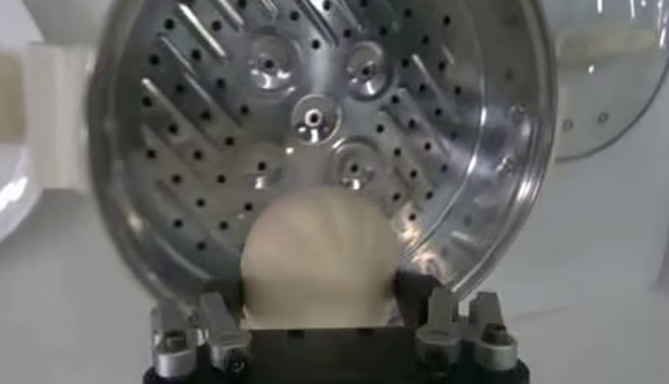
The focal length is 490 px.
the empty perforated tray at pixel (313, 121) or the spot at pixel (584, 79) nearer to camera the empty perforated tray at pixel (313, 121)
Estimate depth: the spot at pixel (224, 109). 34.0 cm
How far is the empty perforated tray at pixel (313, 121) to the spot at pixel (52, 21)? 25.8 cm
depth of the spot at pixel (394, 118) 38.8 cm
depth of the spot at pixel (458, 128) 41.0 cm
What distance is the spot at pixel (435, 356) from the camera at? 15.3 cm
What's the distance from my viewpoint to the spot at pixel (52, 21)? 41.5 cm
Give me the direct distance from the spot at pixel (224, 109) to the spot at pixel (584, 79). 47.2 cm
